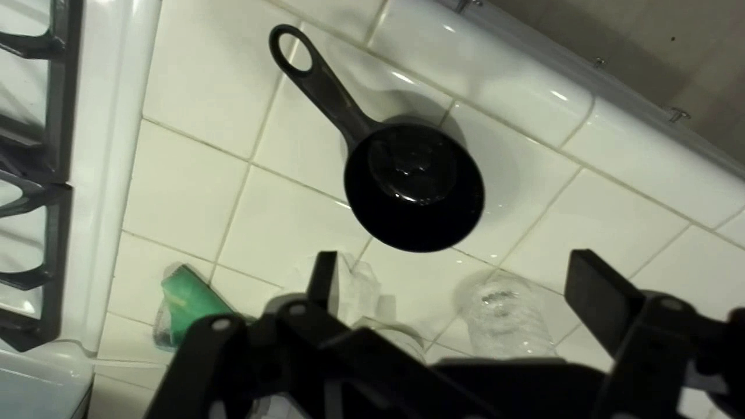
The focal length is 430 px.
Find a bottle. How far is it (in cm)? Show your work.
Pixel: (508, 330)
Edges: (469, 330), (538, 310)
Apparent size = √((538 - 469)² + (330 - 310)²) = 72 px
Real size ≈ 6.2 cm
Distance = focal length · real size / apparent size = 430 · 6.2 / 72 = 37.0 cm
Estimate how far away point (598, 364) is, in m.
0.439
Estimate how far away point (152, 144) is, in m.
0.320
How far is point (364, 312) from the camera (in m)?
0.408
